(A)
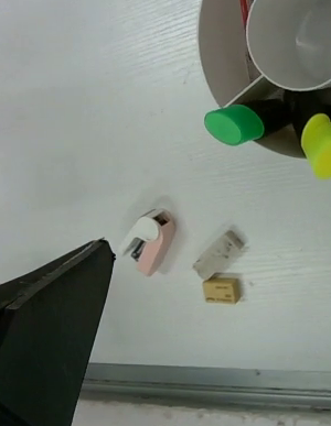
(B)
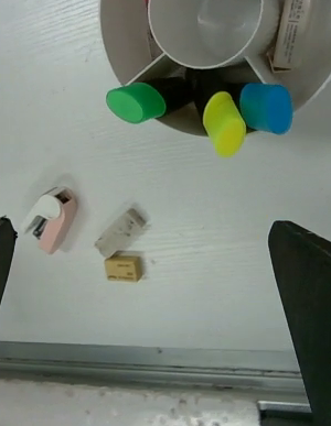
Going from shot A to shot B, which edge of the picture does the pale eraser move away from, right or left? Right.
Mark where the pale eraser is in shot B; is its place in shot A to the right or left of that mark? Right.
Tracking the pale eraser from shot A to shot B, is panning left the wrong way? No.
